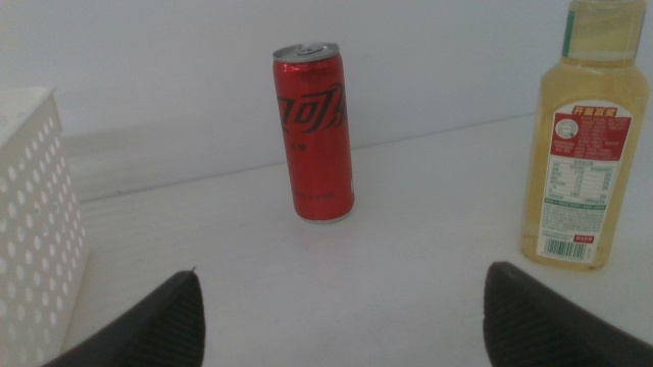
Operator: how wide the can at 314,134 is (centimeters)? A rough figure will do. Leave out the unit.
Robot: 5
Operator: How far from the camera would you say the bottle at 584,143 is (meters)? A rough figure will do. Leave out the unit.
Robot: 0.29
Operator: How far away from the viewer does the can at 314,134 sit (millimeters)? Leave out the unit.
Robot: 363
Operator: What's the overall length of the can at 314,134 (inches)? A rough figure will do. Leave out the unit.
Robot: 6
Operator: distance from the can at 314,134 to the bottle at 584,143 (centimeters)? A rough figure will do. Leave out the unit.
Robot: 19
